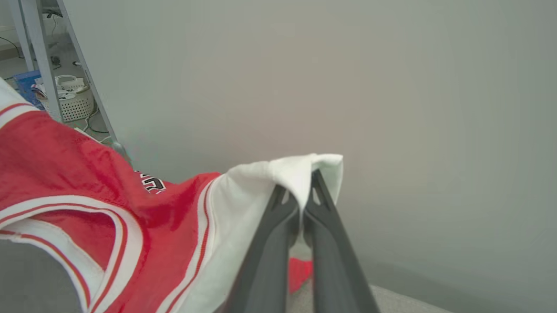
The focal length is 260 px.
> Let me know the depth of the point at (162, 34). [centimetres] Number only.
45.6
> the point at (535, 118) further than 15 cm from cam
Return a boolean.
true
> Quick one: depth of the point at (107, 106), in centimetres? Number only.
66.7
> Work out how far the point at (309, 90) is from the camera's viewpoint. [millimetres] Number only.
386
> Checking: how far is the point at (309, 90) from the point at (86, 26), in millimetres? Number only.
496
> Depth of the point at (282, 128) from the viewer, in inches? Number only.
17.7
